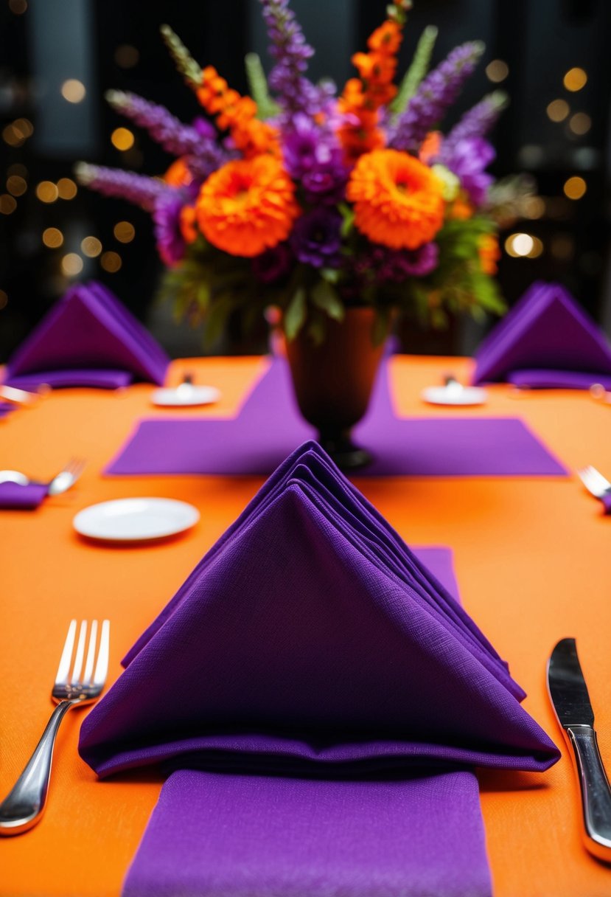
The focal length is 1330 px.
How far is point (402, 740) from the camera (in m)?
0.975
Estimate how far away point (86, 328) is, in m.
1.947
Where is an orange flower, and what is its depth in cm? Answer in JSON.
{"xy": [370, 88], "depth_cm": 140.0}
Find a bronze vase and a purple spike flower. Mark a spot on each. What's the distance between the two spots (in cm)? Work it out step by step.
Bronze vase: at (336, 383), depth ≈ 154.5 cm
Purple spike flower: at (173, 132), depth ≈ 147.6 cm
Offset in the image plane ≈ 32.9 cm
Depth offset = 154.5 - 147.6 = 6.9 cm
Distance = sqrt(offset in the image plane^2 + depth offset^2) = sqrt(32.9^2 + 6.9^2) = 33.6 cm
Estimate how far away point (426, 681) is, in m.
0.976
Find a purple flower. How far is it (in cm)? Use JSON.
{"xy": [435, 97], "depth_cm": 144.7}
